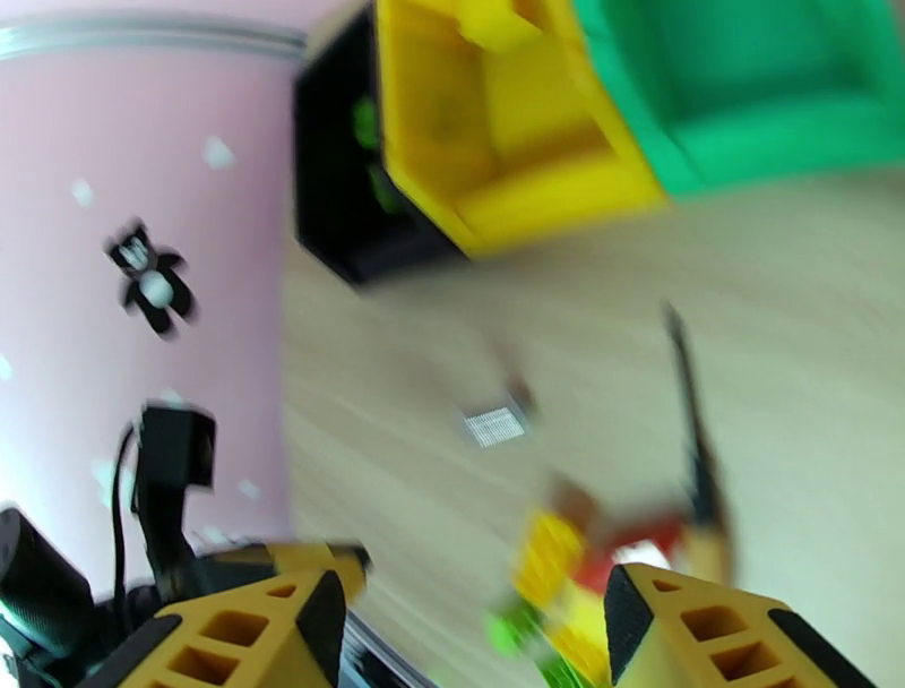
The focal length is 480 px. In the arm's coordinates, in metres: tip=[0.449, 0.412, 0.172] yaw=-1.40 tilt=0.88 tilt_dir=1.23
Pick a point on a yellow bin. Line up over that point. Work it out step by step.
Yellow bin: pixel (508, 125)
Going straight down, the gripper lands at: (722, 435)
Gap right in the picture ~ -0.124 m
Gap up in the picture ~ 0.172 m
Picture right, in the arm's axes = (cos(yaw), sin(yaw)) = (cos(-1.40), sin(-1.40)) = (0.170, -0.985)
Picture up, in the arm's axes = (-sin(yaw), cos(yaw)) = (0.985, 0.170)
Move = gap right * picture right + gap up * picture up = -0.124 * (0.170, -0.985) + 0.172 * (0.985, 0.170) = (0.148, 0.151) m
New position = tip + move = (0.449, 0.412) + (0.148, 0.151) = (0.597, 0.563) m
Distance to move = sqrt(0.148**2 + 0.151**2) = 0.211 m
Lined up already (within 0.02 m)? 0.211 >= 0.02, so no
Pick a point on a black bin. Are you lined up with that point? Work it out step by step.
Black bin: pixel (351, 181)
Going straight down, the gripper lands at: (722, 435)
Gap right in the picture ~ -0.259 m
Gap up in the picture ~ 0.160 m
Picture right, in the arm's axes = (cos(yaw), sin(yaw)) = (cos(-1.40), sin(-1.40)) = (0.170, -0.985)
Picture up, in the arm's axes = (-sin(yaw), cos(yaw)) = (0.985, 0.170)
Move = gap right * picture right + gap up * picture up = -0.259 * (0.170, -0.985) + 0.160 * (0.985, 0.170) = (0.114, 0.282) m
New position = tip + move = (0.449, 0.412) + (0.114, 0.282) = (0.563, 0.694) m
Distance to move = sqrt(0.114**2 + 0.282**2) = 0.304 m
Lined up (within 0.02 m)? 0.304 >= 0.02, so no
